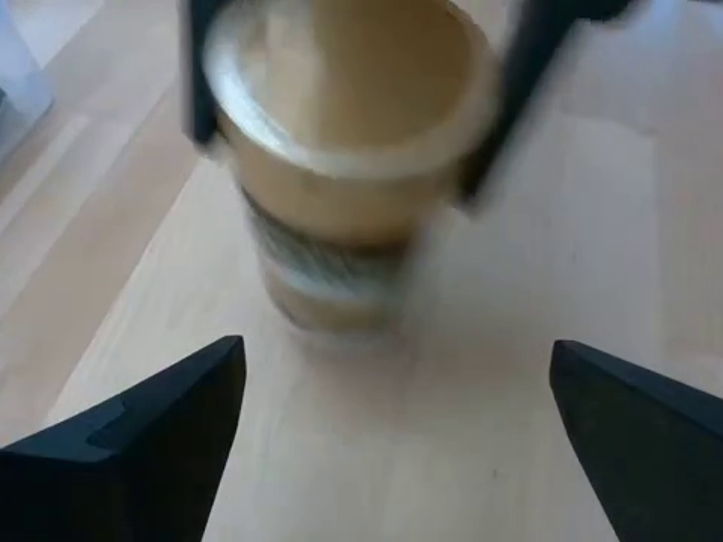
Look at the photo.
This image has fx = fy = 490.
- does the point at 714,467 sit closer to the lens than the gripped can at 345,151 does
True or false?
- True.
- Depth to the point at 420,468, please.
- About 17.8 cm.
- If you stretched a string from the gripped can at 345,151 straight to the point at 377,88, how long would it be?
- About 2.1 cm.
